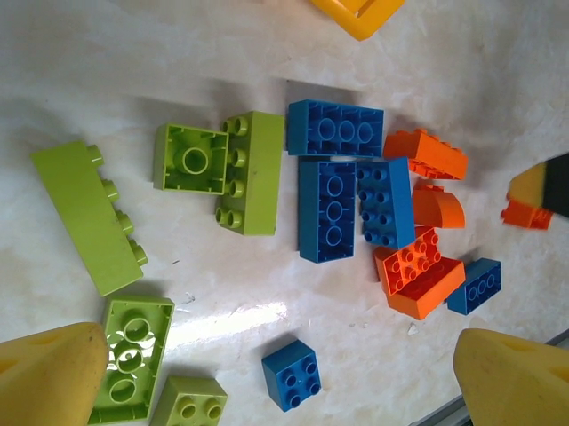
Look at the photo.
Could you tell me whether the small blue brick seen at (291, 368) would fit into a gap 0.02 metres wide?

no

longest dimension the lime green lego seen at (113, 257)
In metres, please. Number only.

0.063

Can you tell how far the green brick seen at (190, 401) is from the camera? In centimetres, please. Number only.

18.7

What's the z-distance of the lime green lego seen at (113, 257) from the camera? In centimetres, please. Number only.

14.8

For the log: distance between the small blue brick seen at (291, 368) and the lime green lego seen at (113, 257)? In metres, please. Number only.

0.137

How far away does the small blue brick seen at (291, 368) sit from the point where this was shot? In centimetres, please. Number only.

22.5

